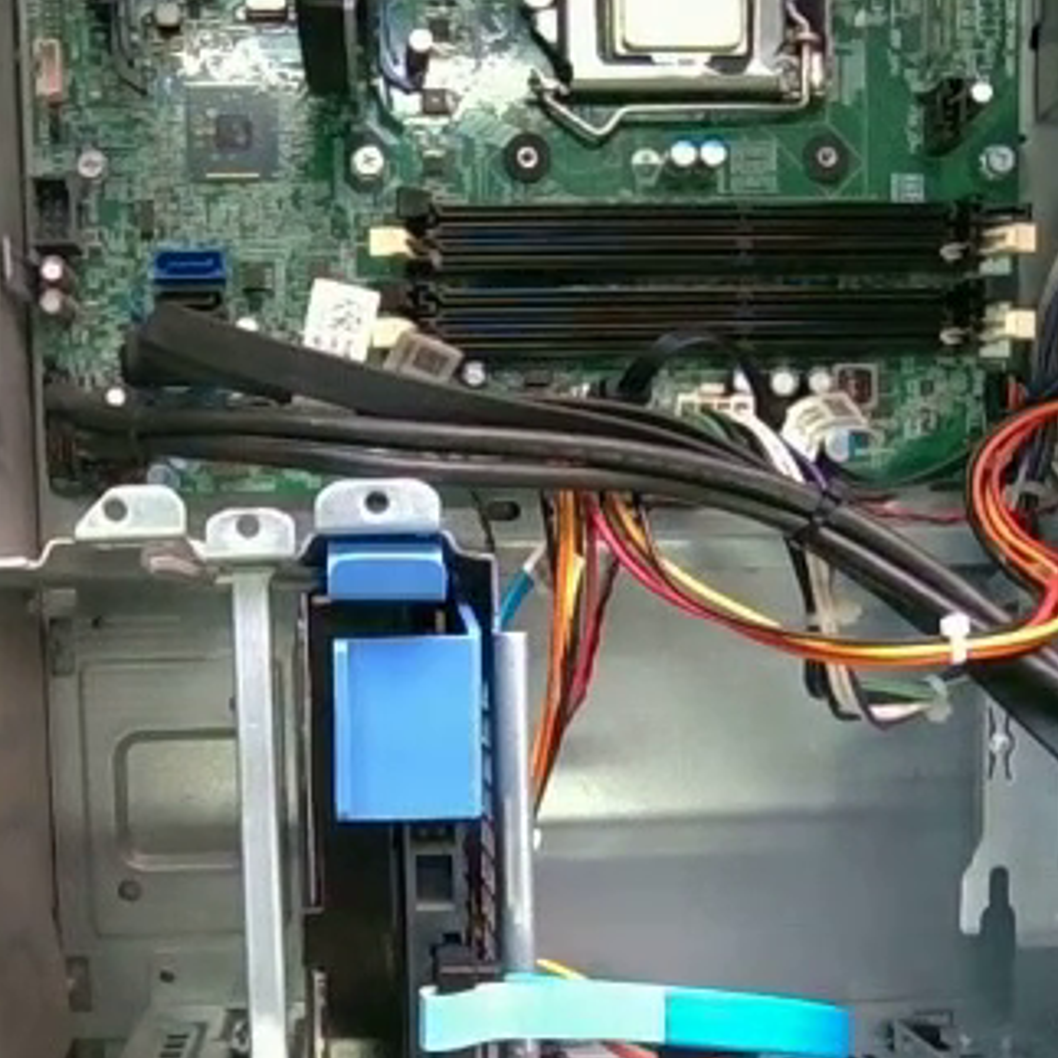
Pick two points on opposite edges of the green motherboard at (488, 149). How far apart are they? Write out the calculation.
Physical span ≈ 24.3 cm
Opposite edges: (31, 149), (1013, 149)
Span in the image = 1013 − 31 = 982 px
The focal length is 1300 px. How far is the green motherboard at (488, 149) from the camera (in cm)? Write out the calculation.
Distance = focal length × physical span / span in the image = 1300 × 24.3 / 982 = 32.2 cm
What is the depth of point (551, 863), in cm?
34.8
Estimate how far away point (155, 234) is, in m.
0.313
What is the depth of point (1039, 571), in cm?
27.6
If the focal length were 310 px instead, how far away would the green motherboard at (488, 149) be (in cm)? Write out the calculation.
Distance = focal length × physical span / span in the image = 310 × 24.3 / 982 = 7.7 cm
